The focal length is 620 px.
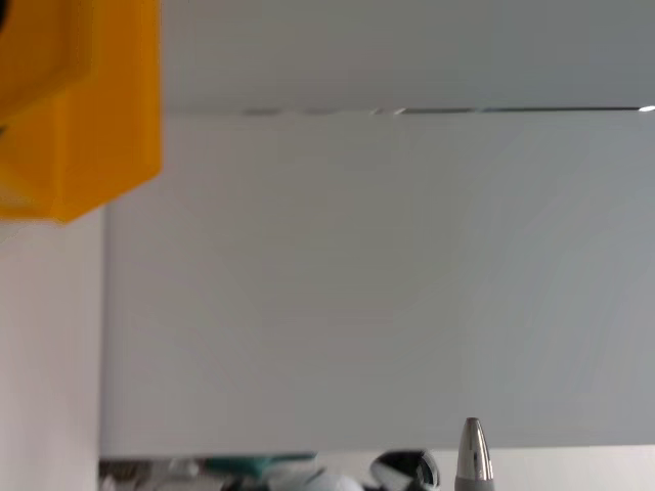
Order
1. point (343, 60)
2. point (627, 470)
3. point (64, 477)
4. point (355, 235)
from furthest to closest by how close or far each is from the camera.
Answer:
point (627, 470)
point (355, 235)
point (343, 60)
point (64, 477)

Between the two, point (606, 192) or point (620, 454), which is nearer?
point (606, 192)

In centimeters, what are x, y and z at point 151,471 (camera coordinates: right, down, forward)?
(-55.3, 73.5, 207.0)

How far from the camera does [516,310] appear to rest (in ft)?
2.324

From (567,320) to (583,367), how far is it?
0.176 feet

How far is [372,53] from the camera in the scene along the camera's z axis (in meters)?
0.619

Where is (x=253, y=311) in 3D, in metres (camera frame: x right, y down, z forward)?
(-0.075, 0.071, 0.696)

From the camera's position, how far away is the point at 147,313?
2.266 ft

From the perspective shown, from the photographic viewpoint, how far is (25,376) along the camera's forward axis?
1.545 feet

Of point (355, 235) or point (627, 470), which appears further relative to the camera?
point (627, 470)

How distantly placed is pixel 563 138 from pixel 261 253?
38.5cm

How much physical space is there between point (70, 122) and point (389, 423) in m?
0.455

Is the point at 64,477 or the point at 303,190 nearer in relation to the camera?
the point at 64,477

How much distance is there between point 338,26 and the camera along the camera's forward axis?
0.569 metres

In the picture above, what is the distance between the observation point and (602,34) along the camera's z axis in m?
0.589

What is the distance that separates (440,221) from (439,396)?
19.8 centimetres

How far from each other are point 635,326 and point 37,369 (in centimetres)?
61.3

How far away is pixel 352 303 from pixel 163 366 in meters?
0.219

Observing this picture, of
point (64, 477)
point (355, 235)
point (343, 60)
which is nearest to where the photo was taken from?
point (64, 477)

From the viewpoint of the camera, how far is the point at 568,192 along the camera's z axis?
73.8 cm

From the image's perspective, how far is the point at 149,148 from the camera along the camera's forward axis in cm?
39.9

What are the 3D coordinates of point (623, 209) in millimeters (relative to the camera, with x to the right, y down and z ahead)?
(354, -46, 735)

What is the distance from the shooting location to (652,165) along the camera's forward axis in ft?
2.449
